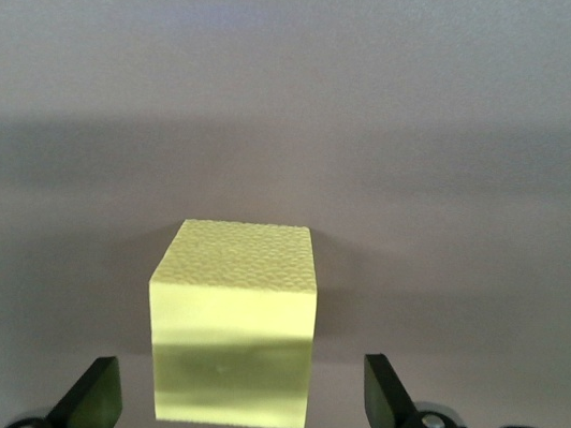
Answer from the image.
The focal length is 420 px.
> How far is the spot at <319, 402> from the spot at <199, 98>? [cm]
16.6 centimeters
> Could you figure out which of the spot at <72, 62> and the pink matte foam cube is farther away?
Not in the image
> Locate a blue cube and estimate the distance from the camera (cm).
Blue cube not found
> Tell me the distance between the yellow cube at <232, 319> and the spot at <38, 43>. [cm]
13.6 centimeters
